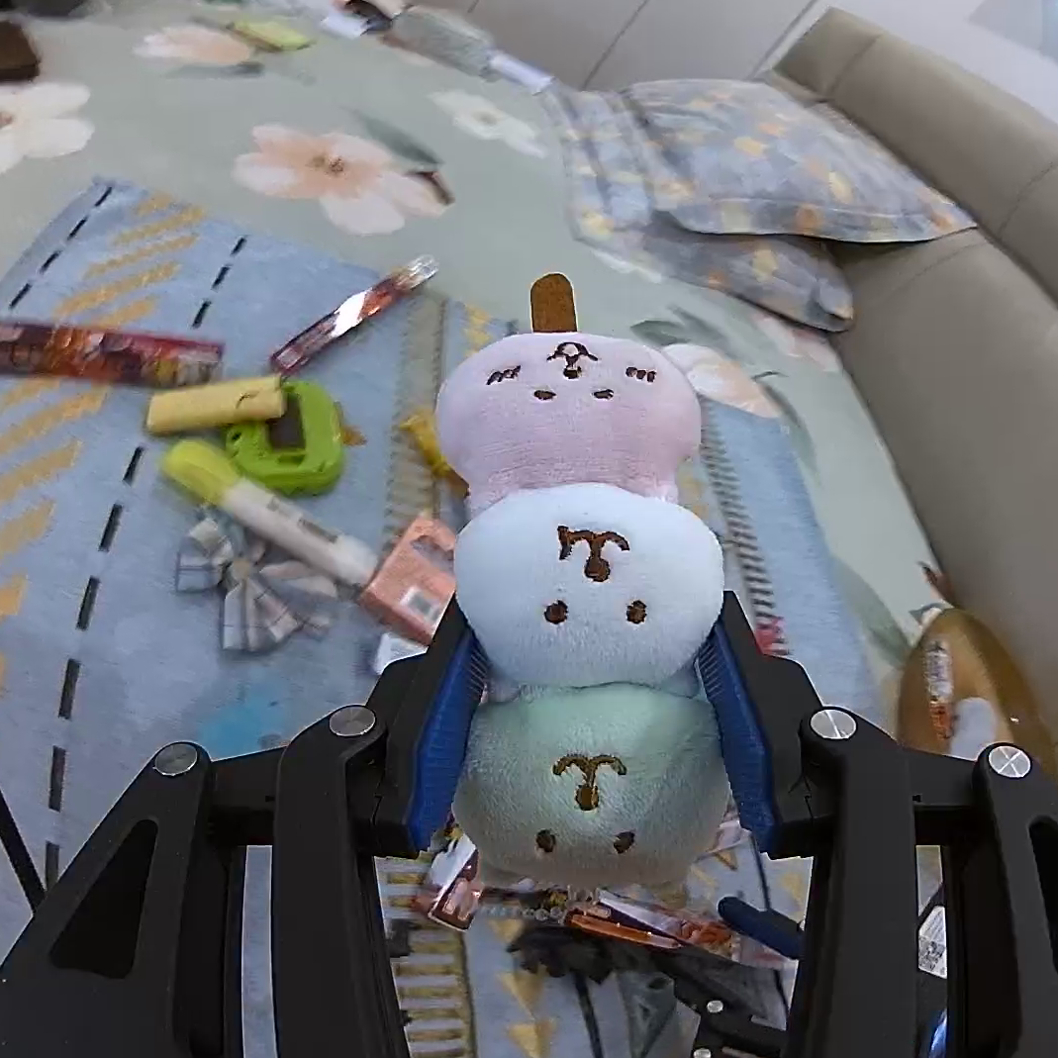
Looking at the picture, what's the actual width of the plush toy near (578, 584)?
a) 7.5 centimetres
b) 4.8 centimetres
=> b) 4.8 centimetres
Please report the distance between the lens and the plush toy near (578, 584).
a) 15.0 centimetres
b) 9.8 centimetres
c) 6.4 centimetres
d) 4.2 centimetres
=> b) 9.8 centimetres
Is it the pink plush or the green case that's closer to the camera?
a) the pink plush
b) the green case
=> a) the pink plush
